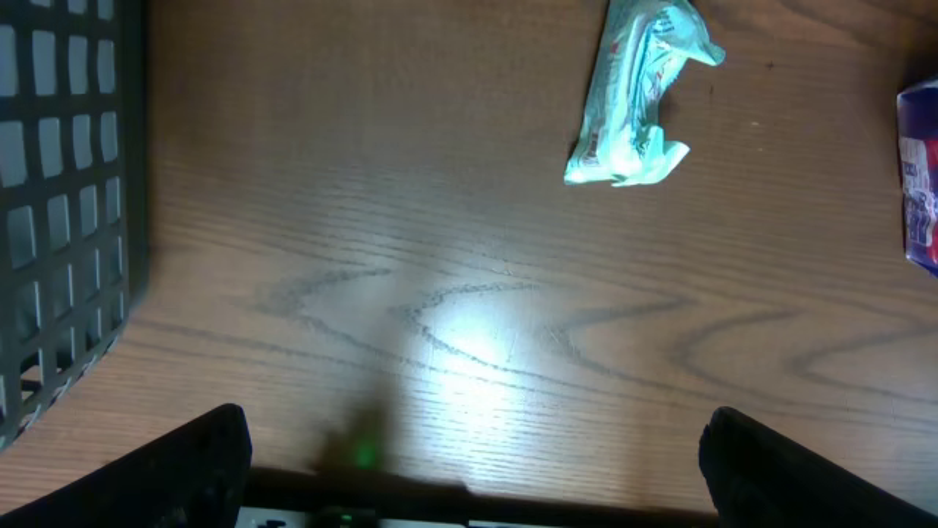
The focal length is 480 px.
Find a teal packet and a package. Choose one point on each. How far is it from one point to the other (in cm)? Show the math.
Teal packet: pixel (655, 35), depth ~ 24.7 cm
Package: pixel (916, 207), depth ~ 31.1 cm
Offset in the image plane ~ 21.4 cm
Depth offset = 31.1 - 24.7 = 6.4 cm
Total distance = sqrt(offset in the image plane**2 + depth offset**2) = sqrt(21.4**2 + 6.4**2) = 22.3 cm
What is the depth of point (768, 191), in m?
0.323
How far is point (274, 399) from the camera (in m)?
0.376
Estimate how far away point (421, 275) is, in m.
0.341
